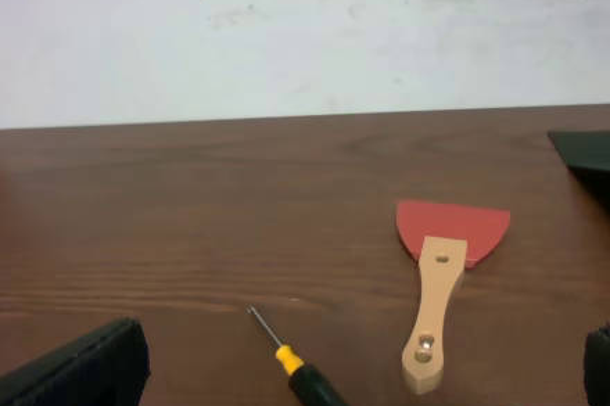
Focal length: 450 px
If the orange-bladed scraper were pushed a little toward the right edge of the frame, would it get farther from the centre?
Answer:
yes
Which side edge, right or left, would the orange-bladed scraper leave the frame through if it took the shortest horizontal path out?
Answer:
right
